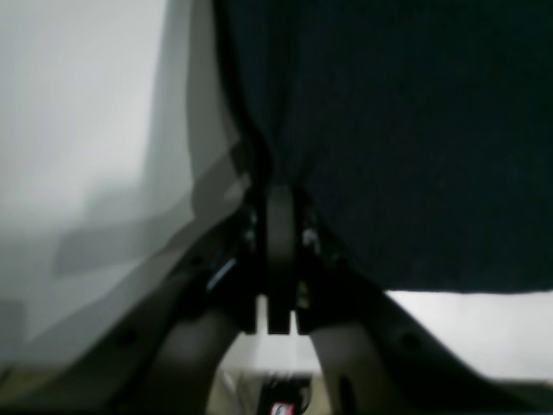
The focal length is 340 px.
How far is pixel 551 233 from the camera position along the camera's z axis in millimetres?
161

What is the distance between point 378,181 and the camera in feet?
0.46

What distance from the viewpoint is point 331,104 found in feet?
0.44

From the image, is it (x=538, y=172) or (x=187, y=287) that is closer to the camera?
(x=187, y=287)

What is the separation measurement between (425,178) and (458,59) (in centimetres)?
5.4

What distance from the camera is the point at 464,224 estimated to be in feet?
0.49

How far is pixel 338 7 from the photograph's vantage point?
0.13 meters

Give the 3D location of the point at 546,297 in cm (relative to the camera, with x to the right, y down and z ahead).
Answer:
(13.1, 4.4, 16.7)

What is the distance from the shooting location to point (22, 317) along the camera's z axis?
0.370 ft

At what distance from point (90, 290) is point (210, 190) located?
0.06 m

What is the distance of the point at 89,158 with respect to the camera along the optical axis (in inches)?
4.63

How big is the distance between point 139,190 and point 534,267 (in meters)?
0.17

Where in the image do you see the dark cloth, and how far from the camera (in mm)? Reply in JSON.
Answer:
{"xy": [461, 140], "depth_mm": 150}

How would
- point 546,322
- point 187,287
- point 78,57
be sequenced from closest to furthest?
point 187,287 < point 78,57 < point 546,322

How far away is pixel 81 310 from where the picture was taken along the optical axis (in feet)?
0.39

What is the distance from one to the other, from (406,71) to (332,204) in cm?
6.3

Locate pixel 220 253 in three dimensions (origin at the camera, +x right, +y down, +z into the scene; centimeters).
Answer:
(-1.4, 1.2, 8.6)

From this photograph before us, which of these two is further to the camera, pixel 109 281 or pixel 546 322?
pixel 546 322
